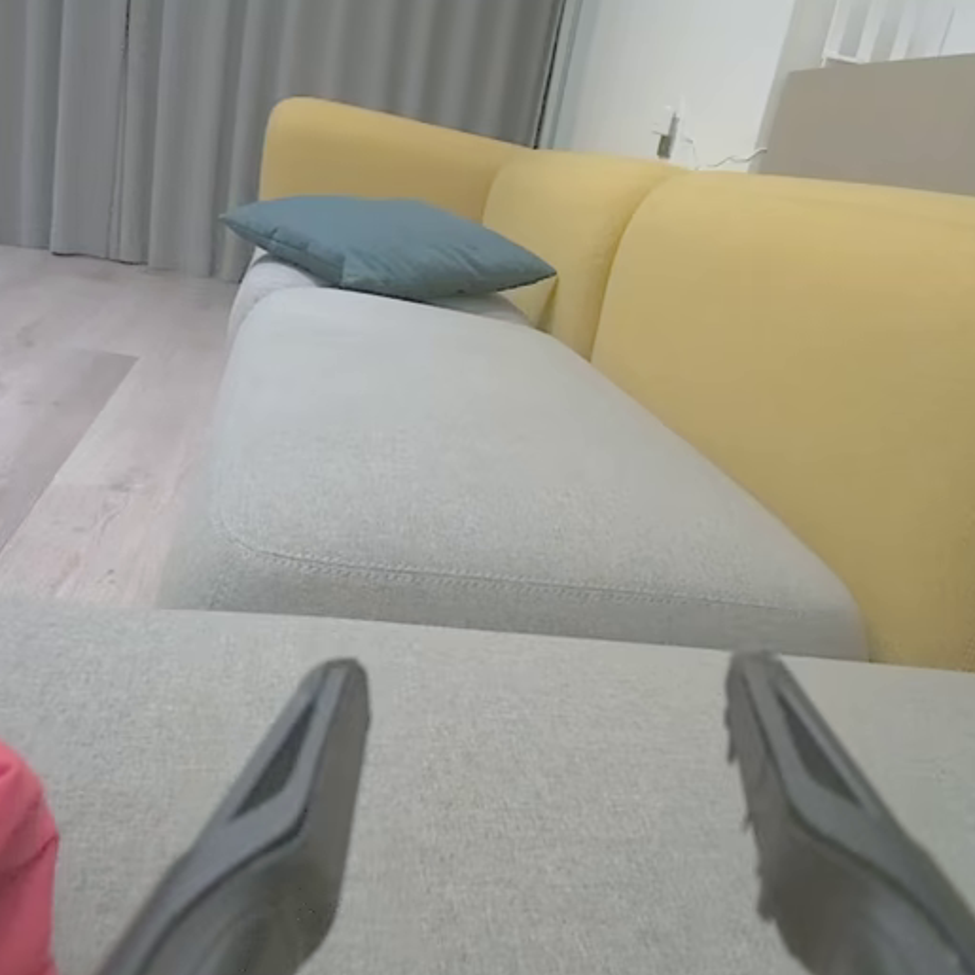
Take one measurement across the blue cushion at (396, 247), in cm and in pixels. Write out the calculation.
True size ~ 54.4 cm
Edge pixels: (249, 240), (536, 255)
Apparent size = sqrt((536 - 249)**2 + (255 - 240)**2) = 287 px
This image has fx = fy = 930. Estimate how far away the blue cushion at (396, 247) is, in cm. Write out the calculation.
Distance = focal length * true size / apparent size = 930 * 54.4 / 287 = 176.3 cm
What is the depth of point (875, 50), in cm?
174.8
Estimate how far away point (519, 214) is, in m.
2.231
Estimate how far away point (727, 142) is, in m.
1.929
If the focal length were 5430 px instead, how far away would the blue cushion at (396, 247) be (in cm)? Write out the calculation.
Distance = focal length * true size / apparent size = 5430 * 54.4 / 287 = 1029.2 cm
